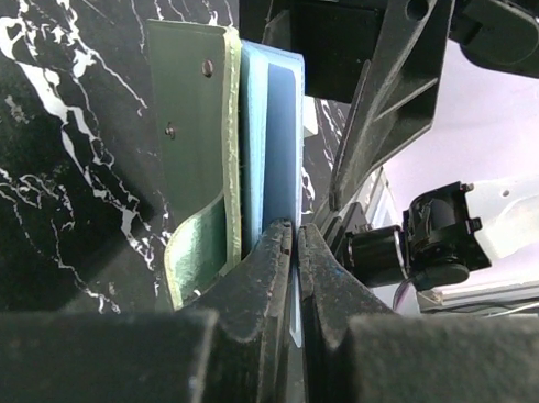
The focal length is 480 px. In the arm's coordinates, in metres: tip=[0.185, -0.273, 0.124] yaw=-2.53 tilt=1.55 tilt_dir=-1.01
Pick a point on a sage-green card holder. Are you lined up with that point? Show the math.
Sage-green card holder: at (195, 49)
Going straight down, the gripper lands at: (38, 293)
Error right in the image ≈ -0.054 m, after correcting for the viewing angle (in raw pixels, the point is right of the landing spot)
Error up in the image ≈ 0.029 m
Image right, in the arm's axes = (cos(yaw), sin(yaw)) = (cos(-2.53), sin(-2.53)) = (-0.819, -0.574)
Image up, in the arm's axes = (-sin(yaw), cos(yaw)) = (0.574, -0.819)
Move = error right × image right + error up × image up = -0.054 × (-0.819, -0.574) + 0.029 × (0.574, -0.819) = (0.061, 0.007) m
Target = tip + move = (0.185, -0.273) + (0.061, 0.007) = (0.246, -0.266) m
Distance to move = √(0.061² + 0.007²) = 0.061 m
Lined up (within 0.02 m)? 0.061 ≥ 0.02, so no
